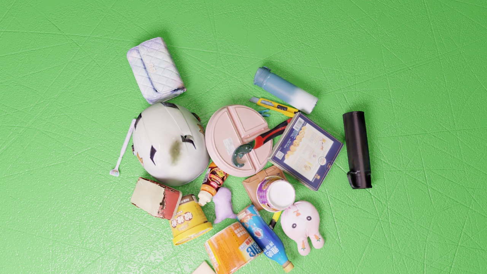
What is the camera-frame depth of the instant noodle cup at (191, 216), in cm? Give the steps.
Edges: (182, 196), (203, 234)
Physical span across the view: about 12.5 cm
Span in the image = sqrt((203 - 182)^2 + (234 - 196)^2) = 43 px
Focal length: about 350 px
Depth = focal length * physical span / span in the image = 350 * 12.5 / 43 = 101.7 cm
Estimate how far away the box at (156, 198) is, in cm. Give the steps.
Edges: (133, 191), (177, 208)
Physical span across the view: about 13.4 cm
Span in the image = sqrt((177 - 133)^2 + (208 - 191)^2) = 47 px
Depth = focal length * physical span / span in the image = 350 * 13.4 / 47 = 99.8 cm
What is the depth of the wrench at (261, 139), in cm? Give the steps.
Edges: (233, 165), (290, 118)
Physical span across the view: about 22.7 cm
Span in the image = sqrt((290 - 233)^2 + (165 - 118)^2) = 74 px
Depth = focal length * physical span / span in the image = 350 * 22.7 / 74 = 107.4 cm
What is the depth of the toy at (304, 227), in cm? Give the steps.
Edges: (294, 202), (318, 249)
Physical span across the view: about 15.8 cm
Span in the image = sqrt((318 - 294)^2 + (249 - 202)^2) = 53 px
Depth = focal length * physical span / span in the image = 350 * 15.8 / 53 = 104.3 cm
